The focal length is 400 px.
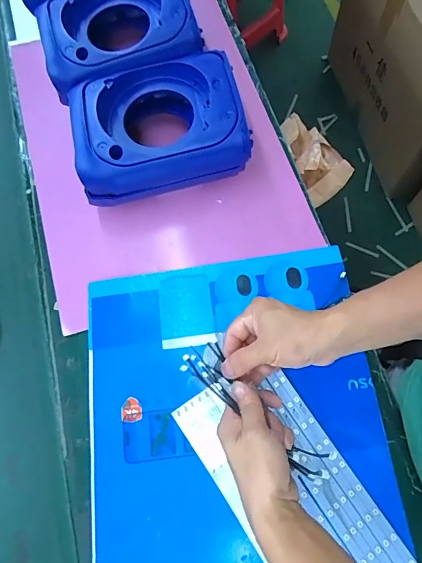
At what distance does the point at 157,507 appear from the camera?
1.502ft

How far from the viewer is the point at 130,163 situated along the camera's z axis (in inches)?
19.05

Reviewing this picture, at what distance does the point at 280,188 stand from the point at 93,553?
530 millimetres

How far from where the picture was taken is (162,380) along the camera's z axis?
0.50 m

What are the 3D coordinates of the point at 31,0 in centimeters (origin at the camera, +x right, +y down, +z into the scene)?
(-27.7, -43.3, 60.3)

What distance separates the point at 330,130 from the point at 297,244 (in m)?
0.93

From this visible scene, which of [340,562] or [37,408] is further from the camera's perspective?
[37,408]

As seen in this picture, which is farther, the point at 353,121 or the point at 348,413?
the point at 353,121

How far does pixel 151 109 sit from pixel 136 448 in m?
0.46

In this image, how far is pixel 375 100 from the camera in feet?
3.92

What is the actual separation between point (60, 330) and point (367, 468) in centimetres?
40.8

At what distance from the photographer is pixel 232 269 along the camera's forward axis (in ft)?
1.75

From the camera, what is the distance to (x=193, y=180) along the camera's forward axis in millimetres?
528

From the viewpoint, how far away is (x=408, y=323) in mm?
340

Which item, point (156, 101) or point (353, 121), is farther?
point (353, 121)

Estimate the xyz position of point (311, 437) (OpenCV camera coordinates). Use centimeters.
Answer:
(11.7, 18.0, 46.5)

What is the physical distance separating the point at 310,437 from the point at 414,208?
1.02m

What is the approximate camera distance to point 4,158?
1.981 ft

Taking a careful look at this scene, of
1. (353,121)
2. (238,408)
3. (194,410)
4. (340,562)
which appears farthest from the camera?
(353,121)

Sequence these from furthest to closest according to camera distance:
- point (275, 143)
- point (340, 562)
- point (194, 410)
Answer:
point (275, 143)
point (194, 410)
point (340, 562)

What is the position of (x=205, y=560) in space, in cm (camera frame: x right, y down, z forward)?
(-0.6, 30.4, 44.5)

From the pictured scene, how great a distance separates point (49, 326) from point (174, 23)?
0.44m

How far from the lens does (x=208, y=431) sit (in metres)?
0.46
